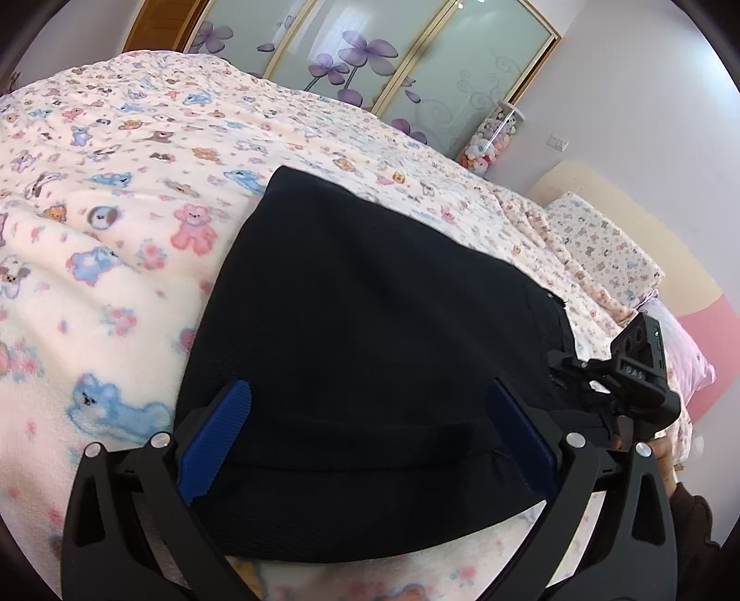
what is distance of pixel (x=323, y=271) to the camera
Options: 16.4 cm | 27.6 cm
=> 16.4 cm
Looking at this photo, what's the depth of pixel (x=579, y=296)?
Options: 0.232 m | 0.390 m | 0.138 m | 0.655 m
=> 0.655 m
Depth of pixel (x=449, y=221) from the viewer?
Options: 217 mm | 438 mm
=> 438 mm
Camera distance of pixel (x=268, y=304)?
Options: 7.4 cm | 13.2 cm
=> 13.2 cm
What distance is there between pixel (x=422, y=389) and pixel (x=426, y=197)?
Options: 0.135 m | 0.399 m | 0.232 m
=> 0.399 m
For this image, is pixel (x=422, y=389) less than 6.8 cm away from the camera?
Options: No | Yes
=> No
